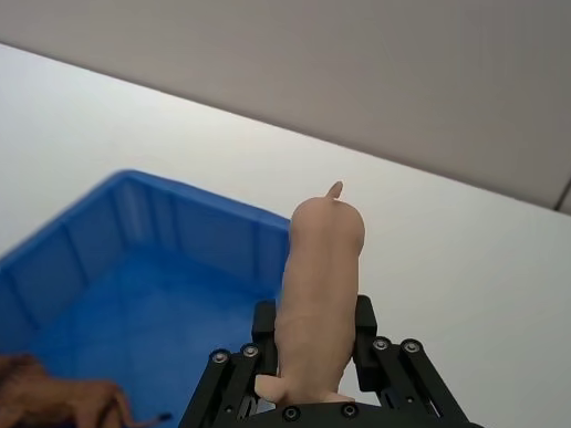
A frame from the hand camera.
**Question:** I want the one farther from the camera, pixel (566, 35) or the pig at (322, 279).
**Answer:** The farther one is pixel (566, 35).

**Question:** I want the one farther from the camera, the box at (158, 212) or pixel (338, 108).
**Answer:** The farther one is pixel (338, 108).

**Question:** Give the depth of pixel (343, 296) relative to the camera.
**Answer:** Close to 15.1 cm.

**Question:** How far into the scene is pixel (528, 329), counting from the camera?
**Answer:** Around 33.8 cm.

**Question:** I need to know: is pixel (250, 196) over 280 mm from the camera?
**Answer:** Yes.

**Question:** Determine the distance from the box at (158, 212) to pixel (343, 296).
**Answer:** roughly 24.2 cm

